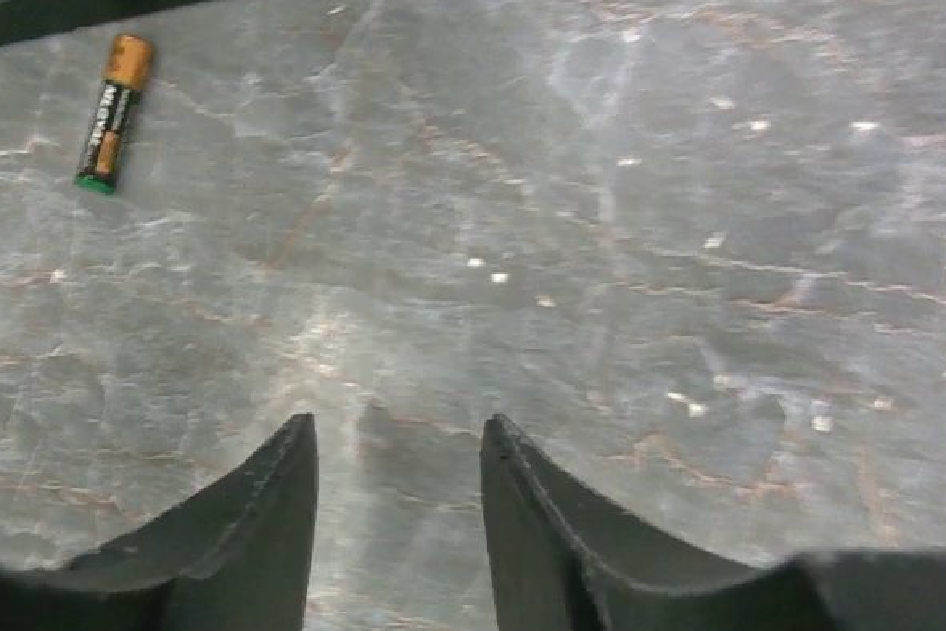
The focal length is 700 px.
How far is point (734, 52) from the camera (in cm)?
18.0
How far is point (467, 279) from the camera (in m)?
0.18
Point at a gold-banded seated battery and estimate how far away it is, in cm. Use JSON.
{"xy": [127, 65], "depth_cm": 18.9}
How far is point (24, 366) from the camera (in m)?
0.19
